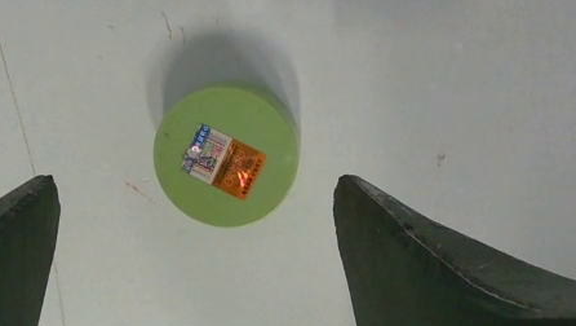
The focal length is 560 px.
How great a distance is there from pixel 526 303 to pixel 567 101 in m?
0.14

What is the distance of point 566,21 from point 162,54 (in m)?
0.13

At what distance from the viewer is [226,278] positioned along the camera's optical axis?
0.21m

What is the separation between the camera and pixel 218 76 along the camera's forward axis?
7.71 inches

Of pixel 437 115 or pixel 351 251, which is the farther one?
pixel 437 115

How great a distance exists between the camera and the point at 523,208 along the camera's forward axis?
20.3 cm

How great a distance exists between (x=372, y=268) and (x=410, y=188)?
0.274ft

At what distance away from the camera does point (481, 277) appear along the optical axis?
0.09m

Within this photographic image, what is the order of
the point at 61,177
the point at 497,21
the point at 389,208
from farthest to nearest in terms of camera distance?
the point at 61,177 → the point at 497,21 → the point at 389,208

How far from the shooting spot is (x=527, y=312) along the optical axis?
0.07 metres

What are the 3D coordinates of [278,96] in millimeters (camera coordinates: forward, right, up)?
(197, -4, 23)

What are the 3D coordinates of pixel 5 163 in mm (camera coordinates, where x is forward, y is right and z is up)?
(208, -113, -1)

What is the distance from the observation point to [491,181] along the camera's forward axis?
20.1cm

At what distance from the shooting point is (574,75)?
7.53 inches

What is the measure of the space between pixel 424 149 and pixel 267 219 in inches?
2.36

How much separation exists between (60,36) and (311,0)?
0.09 meters

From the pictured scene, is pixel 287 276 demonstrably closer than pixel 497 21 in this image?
No

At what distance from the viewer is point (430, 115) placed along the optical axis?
196mm

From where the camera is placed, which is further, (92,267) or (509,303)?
(92,267)

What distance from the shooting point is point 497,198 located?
0.20m

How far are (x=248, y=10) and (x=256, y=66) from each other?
0.064 feet

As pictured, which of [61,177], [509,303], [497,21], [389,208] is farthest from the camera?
[61,177]

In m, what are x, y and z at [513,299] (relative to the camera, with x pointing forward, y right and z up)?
(0.076, 0.028, -0.017)
